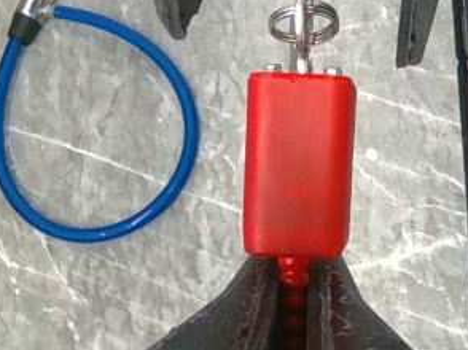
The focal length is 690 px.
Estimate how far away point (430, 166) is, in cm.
54.7
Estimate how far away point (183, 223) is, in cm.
55.4
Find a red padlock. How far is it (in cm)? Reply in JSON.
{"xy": [303, 104], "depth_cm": 11.2}
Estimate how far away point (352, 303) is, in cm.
10.6
